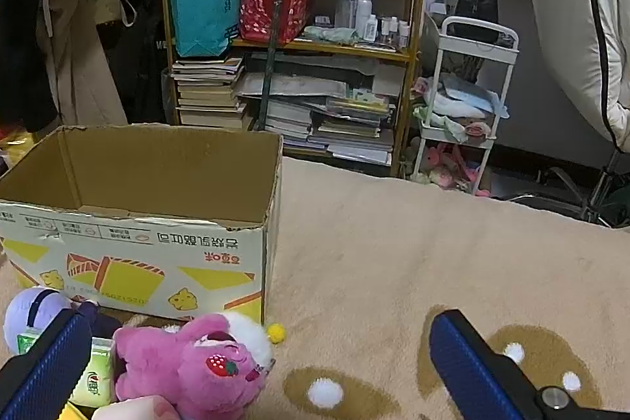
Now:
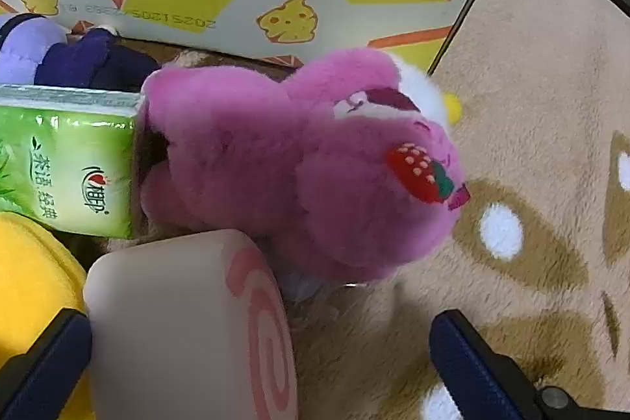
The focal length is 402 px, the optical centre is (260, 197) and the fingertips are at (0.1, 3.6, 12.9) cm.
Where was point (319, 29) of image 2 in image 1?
[199, 302]
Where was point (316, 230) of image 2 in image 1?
[189, 394]
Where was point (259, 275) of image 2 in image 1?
[169, 414]
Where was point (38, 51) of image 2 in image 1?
[56, 312]
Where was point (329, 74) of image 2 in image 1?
[194, 328]
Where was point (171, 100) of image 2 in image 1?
[126, 344]
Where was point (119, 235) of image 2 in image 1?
[105, 404]
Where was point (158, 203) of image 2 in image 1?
[123, 390]
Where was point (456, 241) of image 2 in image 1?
[292, 403]
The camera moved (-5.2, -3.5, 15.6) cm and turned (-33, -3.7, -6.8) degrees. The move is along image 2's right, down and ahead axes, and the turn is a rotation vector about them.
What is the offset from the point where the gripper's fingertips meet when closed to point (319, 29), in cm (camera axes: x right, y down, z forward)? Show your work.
Match in image 1: (199, 302)
Lens distortion: too large to triangulate
Depth ≈ 15.4 cm
Right of the camera ≈ 2.4 cm
Down from the camera ≈ -6.9 cm
Offset = (right, down, depth) − fingertips = (2.4, -6.9, 15.4) − (0.1, 3.6, 12.9) = (2.3, -10.5, 2.5) cm
Between the fingers? no
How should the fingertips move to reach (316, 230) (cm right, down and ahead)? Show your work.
Match in image 1: (189, 394)
Lens distortion: too large to triangulate
Depth ≈ 11.3 cm
Right of the camera = (x − centre x) × depth / focal length = (316 − 260) × 11.3 / 402 = 1.6 cm
Down from the camera = (y − centre y) × depth / focal length = (230 − 197) × 11.3 / 402 = 0.9 cm
Offset = (right, down, depth) − fingertips = (1.6, 0.9, 11.3) − (0.1, 3.6, 12.9) = (1.5, -2.7, -1.6) cm
Between the fingers? no
